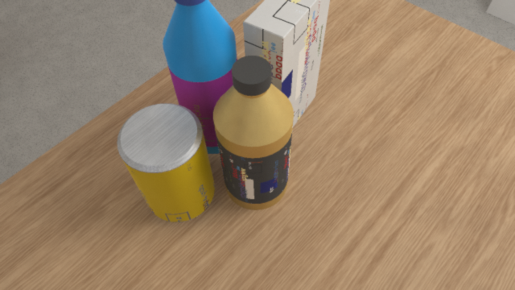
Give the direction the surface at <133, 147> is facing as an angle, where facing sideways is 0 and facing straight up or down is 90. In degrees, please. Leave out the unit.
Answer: 90
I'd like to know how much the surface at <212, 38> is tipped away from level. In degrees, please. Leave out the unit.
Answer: 63
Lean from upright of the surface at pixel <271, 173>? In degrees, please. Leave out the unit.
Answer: 0
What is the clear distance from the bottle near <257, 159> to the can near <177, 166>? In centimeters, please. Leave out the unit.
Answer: 1.1
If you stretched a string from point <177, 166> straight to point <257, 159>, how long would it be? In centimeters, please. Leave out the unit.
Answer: 6.7
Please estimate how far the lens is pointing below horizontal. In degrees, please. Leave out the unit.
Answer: 56
